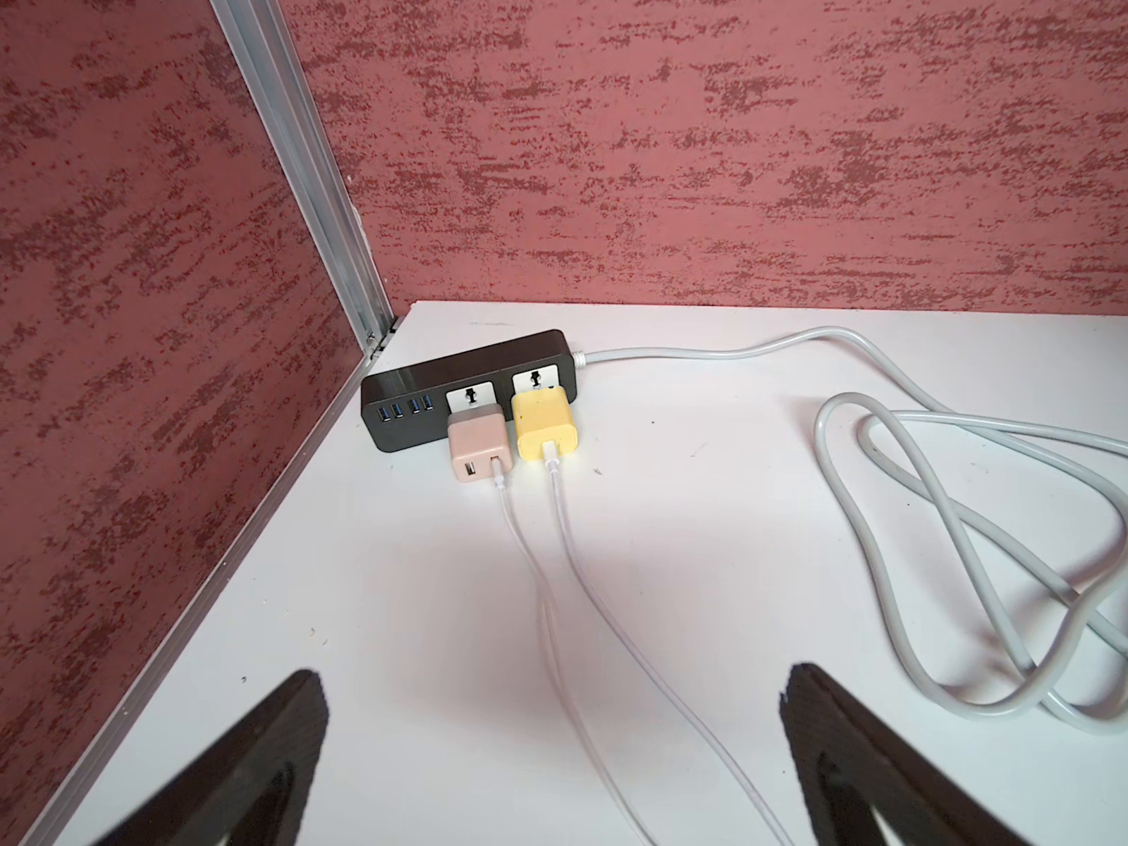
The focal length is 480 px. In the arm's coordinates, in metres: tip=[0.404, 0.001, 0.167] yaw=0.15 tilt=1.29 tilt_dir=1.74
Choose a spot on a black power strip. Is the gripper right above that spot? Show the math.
Black power strip: pixel (469, 390)
Going straight down, the gripper lands at: (584, 831)
Offset right in the picture ~ -0.070 m
Offset up in the picture ~ 0.231 m
Picture right, in the arm's axes = (cos(yaw), sin(yaw)) = (cos(0.15), sin(0.15)) = (0.989, 0.149)
Picture up, in the arm's axes = (-sin(yaw), cos(yaw)) = (-0.149, 0.989)
Move = offset right * picture right + offset up * picture up = -0.070 * (0.989, 0.149) + 0.231 * (-0.149, 0.989) = (-0.104, 0.218) m
Goal = tip + move = (0.404, 0.001) + (-0.104, 0.218) = (0.300, 0.219) m
Length of the move = sqrt((-0.104)**2 + 0.218**2) = 0.242 m
Lined up (within 0.02 m)? 0.242 >= 0.02, so no
